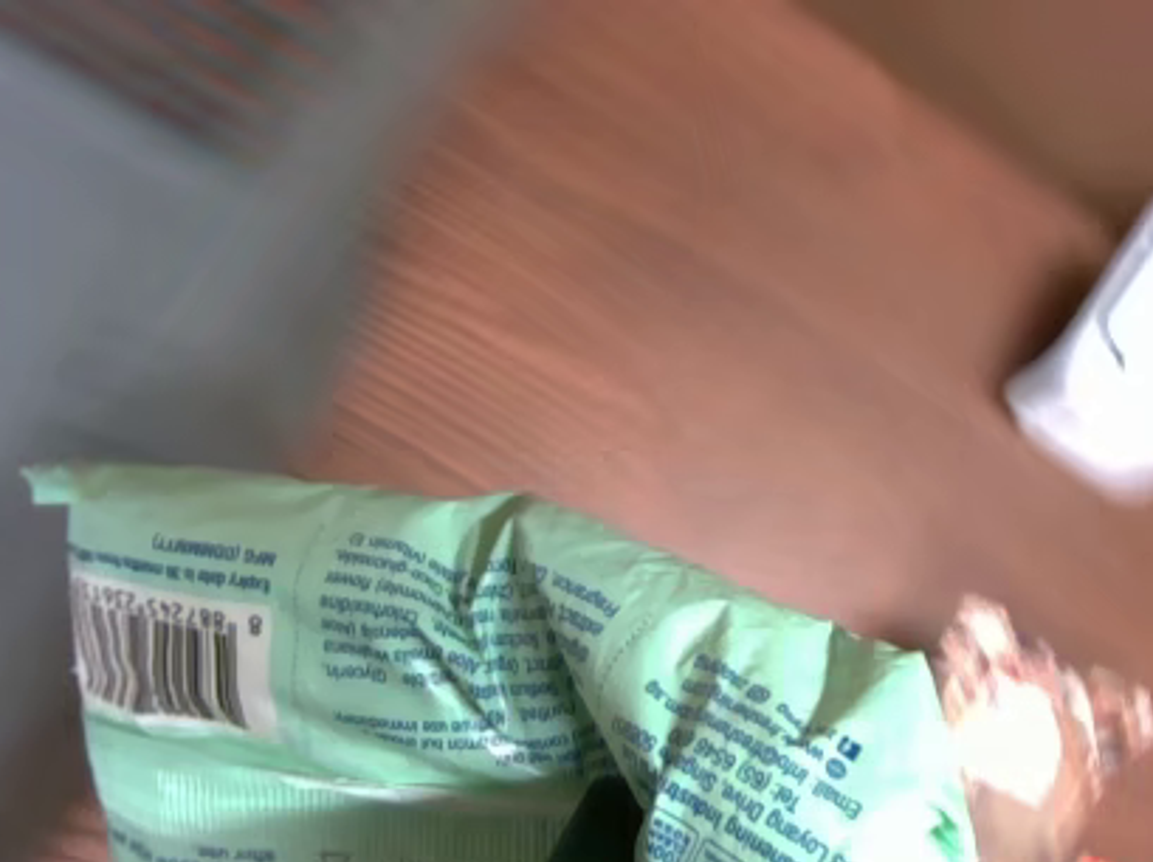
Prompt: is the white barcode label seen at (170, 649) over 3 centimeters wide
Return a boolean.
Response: False

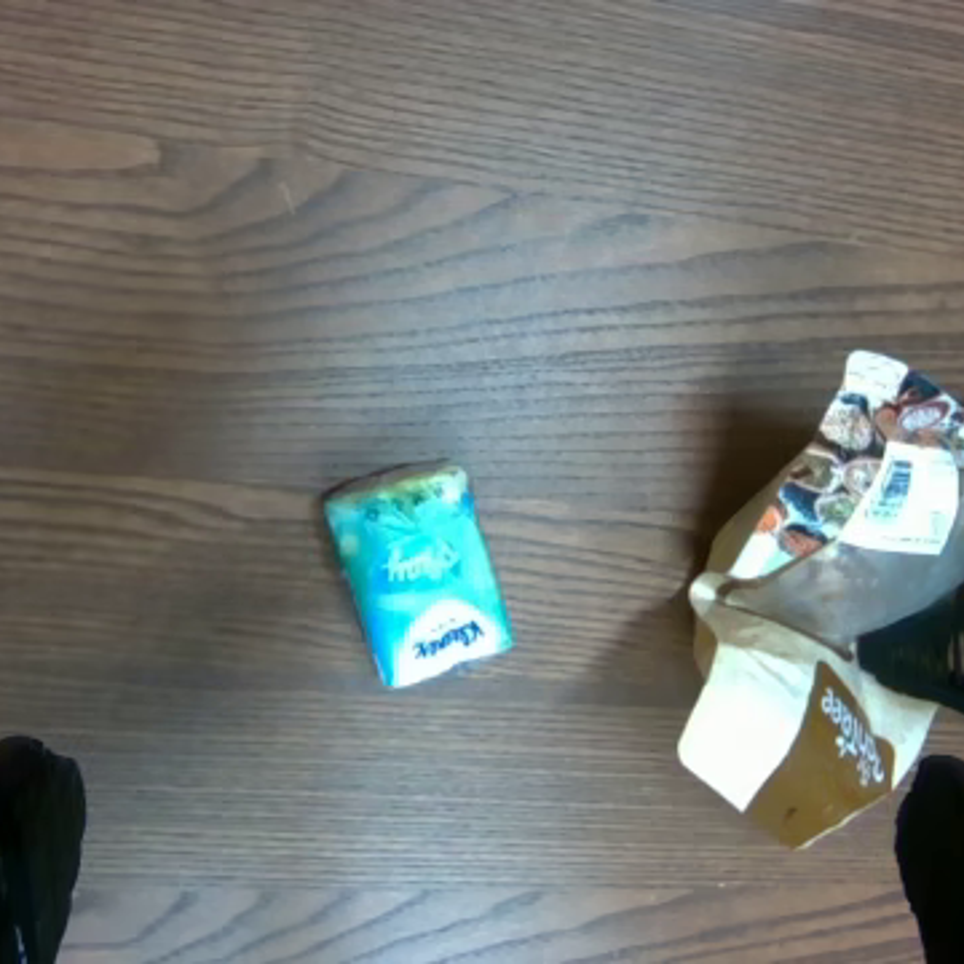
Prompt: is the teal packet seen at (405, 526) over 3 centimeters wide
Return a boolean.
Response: True

